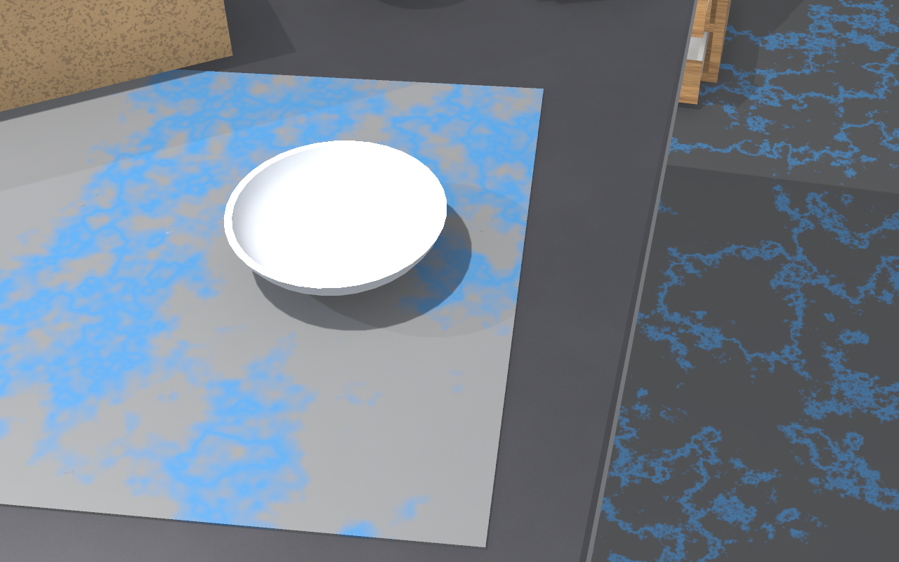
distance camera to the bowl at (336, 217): 53.9 cm.
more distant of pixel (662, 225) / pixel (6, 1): Pixel (662, 225).
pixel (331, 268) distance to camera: 51.8 cm.
